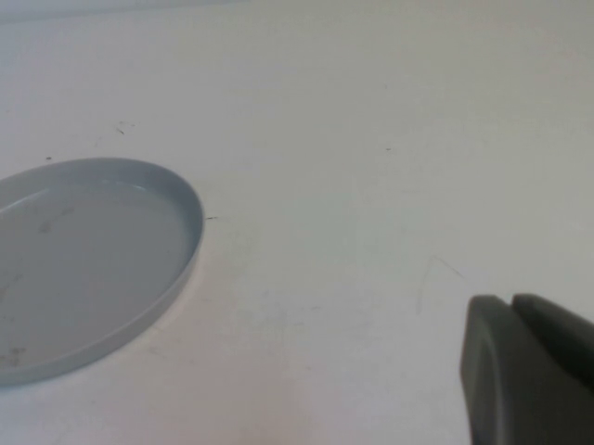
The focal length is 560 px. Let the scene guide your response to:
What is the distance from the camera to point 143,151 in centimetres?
42.5

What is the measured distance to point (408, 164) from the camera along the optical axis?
0.395 metres

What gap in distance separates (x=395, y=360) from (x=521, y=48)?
39.6cm

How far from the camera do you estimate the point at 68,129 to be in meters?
0.456

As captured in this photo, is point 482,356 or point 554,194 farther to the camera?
point 554,194

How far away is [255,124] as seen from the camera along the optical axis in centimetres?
44.9

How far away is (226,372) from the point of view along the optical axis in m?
0.268

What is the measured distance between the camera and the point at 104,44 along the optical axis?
59.2 centimetres

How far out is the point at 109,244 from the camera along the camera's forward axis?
0.342m

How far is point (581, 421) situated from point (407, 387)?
19.5cm

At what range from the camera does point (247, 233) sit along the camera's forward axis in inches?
13.62

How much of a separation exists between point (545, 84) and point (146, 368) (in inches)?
15.76

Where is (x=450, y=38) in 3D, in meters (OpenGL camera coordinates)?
(0.162, 0.191, -0.564)

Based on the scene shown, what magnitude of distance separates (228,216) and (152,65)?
10.21 inches

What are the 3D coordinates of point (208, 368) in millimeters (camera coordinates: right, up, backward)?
(-39, -68, -271)

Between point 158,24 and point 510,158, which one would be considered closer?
point 510,158

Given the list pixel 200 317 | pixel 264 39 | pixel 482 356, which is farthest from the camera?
pixel 264 39

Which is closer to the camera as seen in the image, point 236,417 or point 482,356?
point 482,356

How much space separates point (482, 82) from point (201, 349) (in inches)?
13.81

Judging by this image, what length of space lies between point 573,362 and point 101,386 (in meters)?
0.228

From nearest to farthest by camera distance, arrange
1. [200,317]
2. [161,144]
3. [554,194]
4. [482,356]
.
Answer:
[482,356] < [200,317] < [554,194] < [161,144]

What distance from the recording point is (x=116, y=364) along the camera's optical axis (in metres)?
0.275

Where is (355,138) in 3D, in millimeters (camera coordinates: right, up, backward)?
(50, 69, -425)
